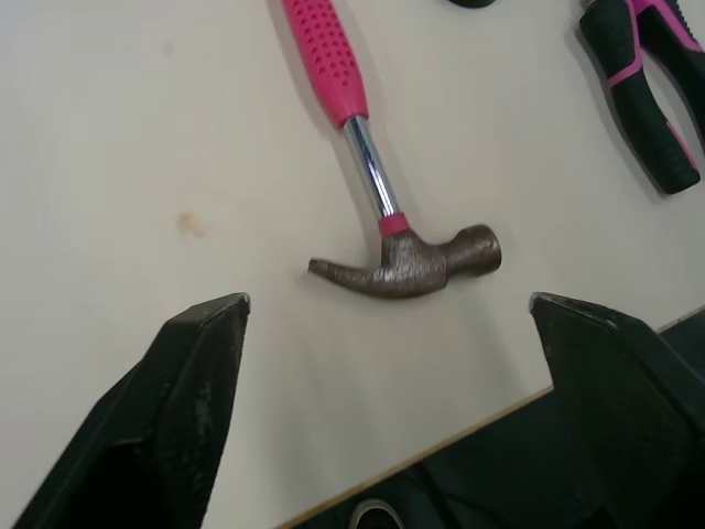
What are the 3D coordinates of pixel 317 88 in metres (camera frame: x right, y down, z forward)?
(-0.017, -0.076, 0.185)

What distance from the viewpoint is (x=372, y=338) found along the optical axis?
16.9 centimetres

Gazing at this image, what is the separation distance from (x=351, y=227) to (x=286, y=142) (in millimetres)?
47

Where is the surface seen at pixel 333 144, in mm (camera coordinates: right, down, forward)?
(-10, -53, 187)

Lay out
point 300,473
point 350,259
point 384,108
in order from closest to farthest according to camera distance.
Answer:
point 300,473, point 350,259, point 384,108

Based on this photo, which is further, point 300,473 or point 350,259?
point 350,259

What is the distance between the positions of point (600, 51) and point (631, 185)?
70 mm

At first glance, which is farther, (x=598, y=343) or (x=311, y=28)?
(x=311, y=28)

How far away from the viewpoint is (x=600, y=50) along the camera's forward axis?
215mm

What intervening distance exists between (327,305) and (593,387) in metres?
0.107

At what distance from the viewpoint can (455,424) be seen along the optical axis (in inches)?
6.47

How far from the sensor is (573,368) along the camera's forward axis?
0.083m

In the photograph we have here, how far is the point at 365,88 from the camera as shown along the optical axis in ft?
0.657

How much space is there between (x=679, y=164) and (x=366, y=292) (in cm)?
16.1

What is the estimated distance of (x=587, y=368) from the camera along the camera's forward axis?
78 millimetres

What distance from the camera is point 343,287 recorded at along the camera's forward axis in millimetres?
166

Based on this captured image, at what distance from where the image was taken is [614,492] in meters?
0.072

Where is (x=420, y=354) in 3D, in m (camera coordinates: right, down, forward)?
(0.025, 0.034, 0.169)

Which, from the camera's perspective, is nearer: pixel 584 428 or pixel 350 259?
pixel 584 428

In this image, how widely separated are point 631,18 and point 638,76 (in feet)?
0.100

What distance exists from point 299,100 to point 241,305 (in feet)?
0.408

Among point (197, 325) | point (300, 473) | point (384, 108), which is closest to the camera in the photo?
point (197, 325)

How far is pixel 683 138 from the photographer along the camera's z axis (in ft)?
0.730
